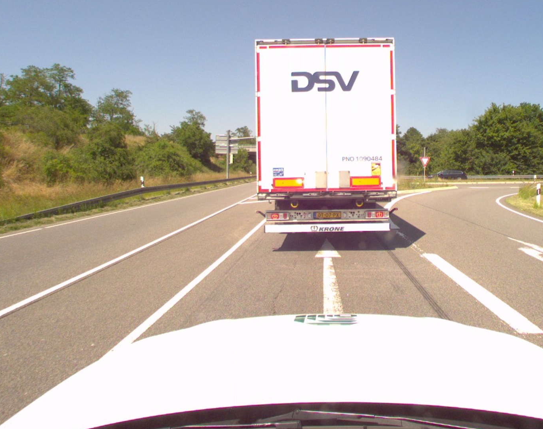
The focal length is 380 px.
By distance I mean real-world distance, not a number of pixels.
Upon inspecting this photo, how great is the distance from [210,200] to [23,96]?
5206 centimetres

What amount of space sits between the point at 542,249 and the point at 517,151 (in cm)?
4815

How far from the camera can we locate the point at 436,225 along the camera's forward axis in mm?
10042

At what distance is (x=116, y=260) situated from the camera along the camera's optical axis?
7300 mm

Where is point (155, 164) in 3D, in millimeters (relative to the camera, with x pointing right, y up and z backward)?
(-9932, 4444, -35133)

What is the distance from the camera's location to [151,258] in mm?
7323

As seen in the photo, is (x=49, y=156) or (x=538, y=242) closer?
(x=538, y=242)

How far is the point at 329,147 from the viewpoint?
7.29 metres

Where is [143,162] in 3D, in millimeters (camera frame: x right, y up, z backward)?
(-11136, 4754, -35824)

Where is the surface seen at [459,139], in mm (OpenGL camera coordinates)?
(26652, 10402, -50523)

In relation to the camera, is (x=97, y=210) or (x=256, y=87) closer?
(x=256, y=87)

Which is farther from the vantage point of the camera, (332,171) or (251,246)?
(251,246)

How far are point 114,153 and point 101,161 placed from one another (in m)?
1.91

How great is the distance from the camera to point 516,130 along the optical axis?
1800 inches

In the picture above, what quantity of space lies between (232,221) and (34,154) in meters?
17.1

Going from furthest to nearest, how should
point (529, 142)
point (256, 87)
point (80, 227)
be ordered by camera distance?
point (529, 142) → point (80, 227) → point (256, 87)

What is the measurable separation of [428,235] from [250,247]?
407cm

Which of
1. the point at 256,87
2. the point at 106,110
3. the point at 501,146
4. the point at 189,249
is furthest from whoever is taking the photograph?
the point at 106,110

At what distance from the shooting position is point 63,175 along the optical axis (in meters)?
24.6

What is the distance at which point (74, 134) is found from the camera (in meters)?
33.0

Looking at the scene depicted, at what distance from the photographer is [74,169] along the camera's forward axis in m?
24.6

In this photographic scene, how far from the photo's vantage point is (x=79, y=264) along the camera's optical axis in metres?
7.11

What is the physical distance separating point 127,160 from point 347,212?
24780 millimetres
